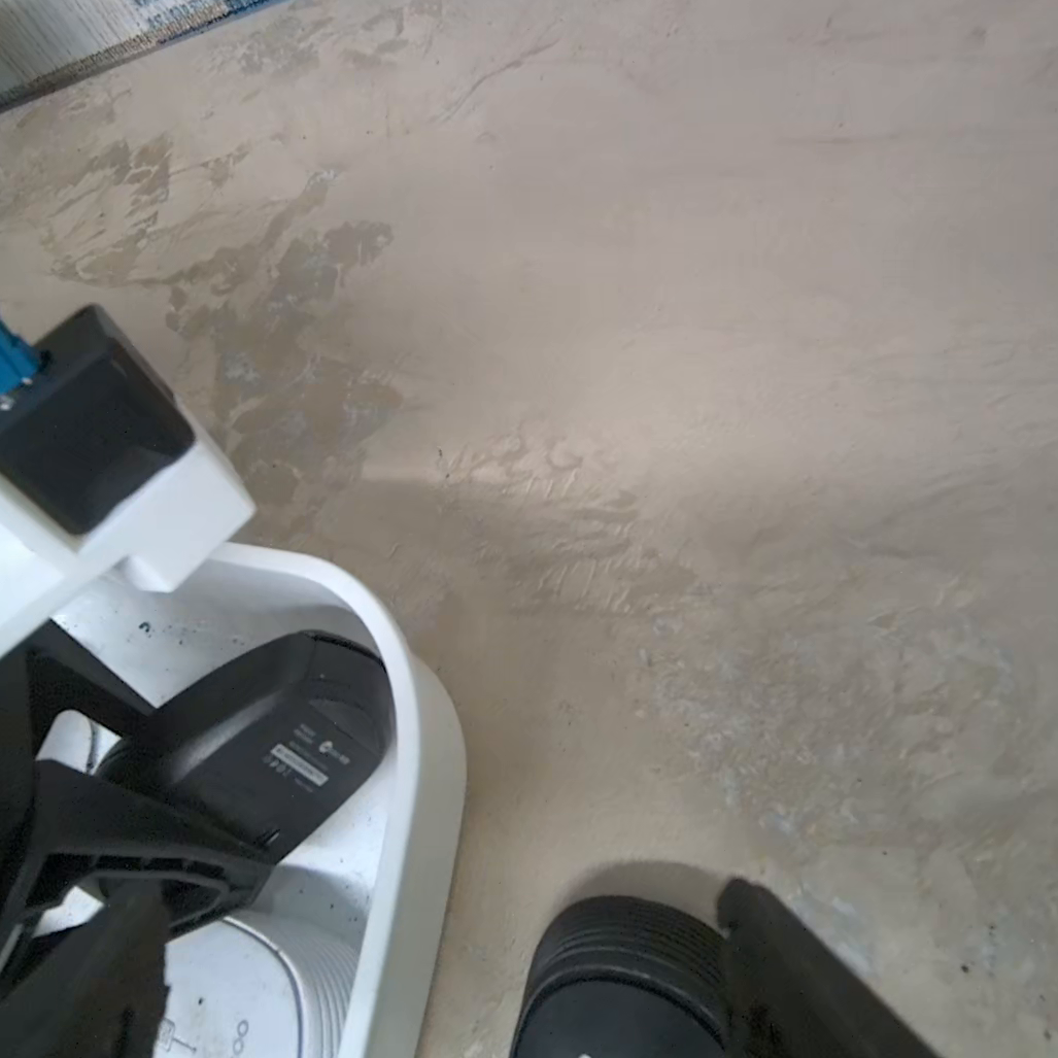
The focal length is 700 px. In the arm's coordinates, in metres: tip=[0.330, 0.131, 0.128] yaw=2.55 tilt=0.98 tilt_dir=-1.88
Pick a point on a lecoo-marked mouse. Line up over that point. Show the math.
Lecoo-marked mouse: pixel (621, 1026)
Going straight down, the gripper lands at: (586, 921)
Offset right in the picture ≈ 0.008 m
Offset up in the picture ≈ -0.020 m
Picture right, in the arm's axes = (cos(yaw), sin(yaw)) = (cos(2.55), sin(2.55)) = (-0.830, 0.558)
Picture up, in the arm's axes = (-sin(yaw), cos(yaw)) = (-0.558, -0.830)
Move = offset right × picture right + offset up × picture up = 0.008 × (-0.830, 0.558) + (-0.020) × (-0.558, -0.830) = (0.005, 0.021) m
New position = tip + move = (0.330, 0.131) + (0.005, 0.021) = (0.335, 0.152) m
Length of the move = √(0.005² + 0.021²) = 0.022 m
Lined up before moving (within 0.02 m)? 0.022 ≥ 0.02, so no
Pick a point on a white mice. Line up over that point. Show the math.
White mice: pixel (258, 993)
Going straight down, the gripper lands at: (586, 921)
Offset right in the picture ≈ -0.088 m
Offset up in the picture ≈ -0.018 m
Picture right, in the arm's axes = (cos(yaw), sin(yaw)) = (cos(2.55), sin(2.55)) = (-0.830, 0.558)
Picture up, in the arm's axes = (-sin(yaw), cos(yaw)) = (-0.558, -0.830)
Move = offset right × picture right + offset up × picture up = -0.088 × (-0.830, 0.558) + (-0.018) × (-0.558, -0.830) = (0.083, -0.034) m
New position = tip + move = (0.330, 0.131) + (0.083, -0.034) = (0.413, 0.097) m
Length of the move = √(0.083² + (-0.034)²) = 0.090 m
Lined up before moving (within 0.02 m)? 0.090 ≥ 0.02, so no
